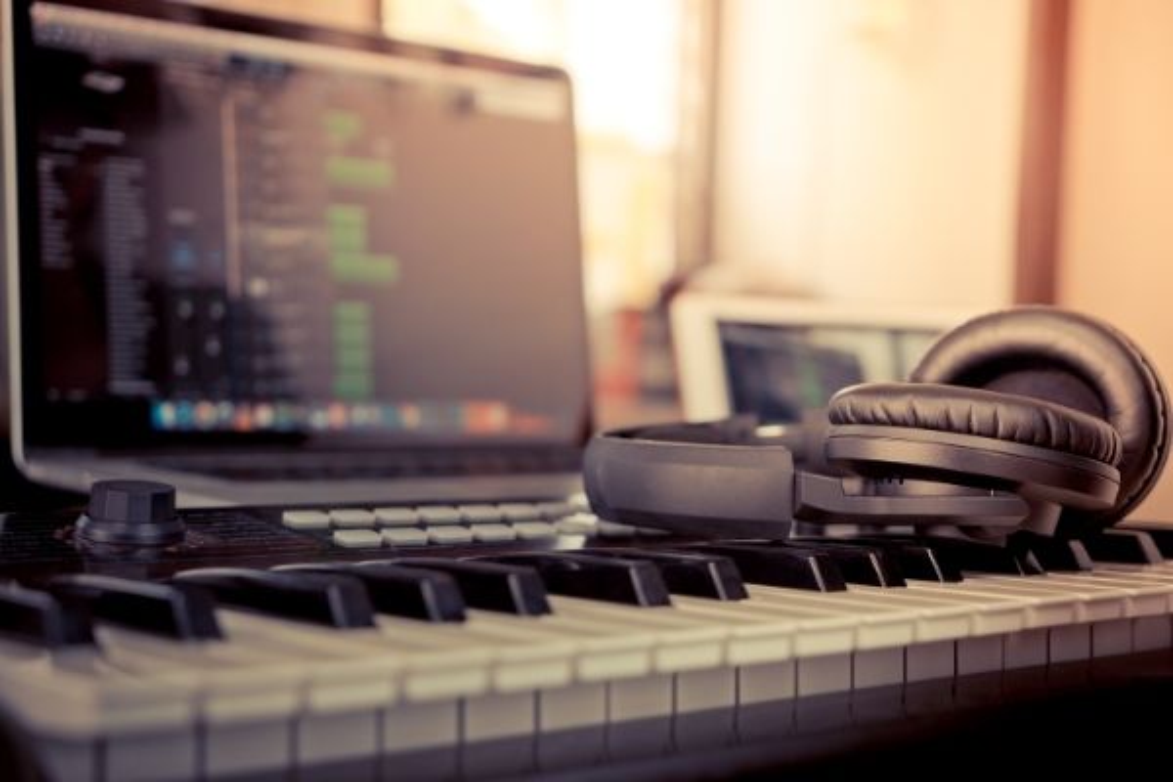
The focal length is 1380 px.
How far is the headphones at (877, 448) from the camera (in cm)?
64.4
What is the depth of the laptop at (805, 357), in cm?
134.6
